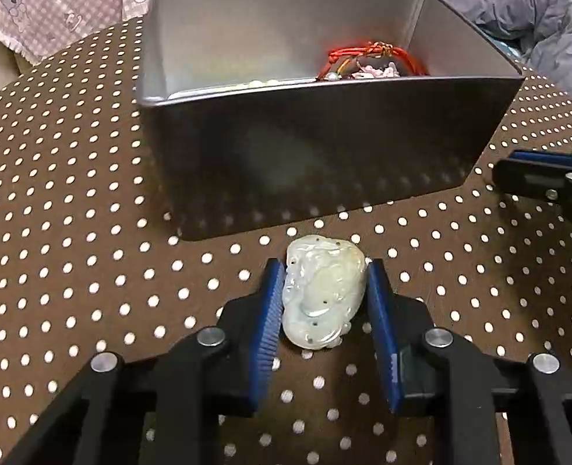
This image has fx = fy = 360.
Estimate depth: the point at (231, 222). 13.4 centimetres.
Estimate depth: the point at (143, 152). 16.1 centimetres.
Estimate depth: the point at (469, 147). 13.6 centimetres.
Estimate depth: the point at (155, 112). 8.4 centimetres.
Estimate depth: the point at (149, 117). 8.6 centimetres.
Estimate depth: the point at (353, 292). 12.1 centimetres.
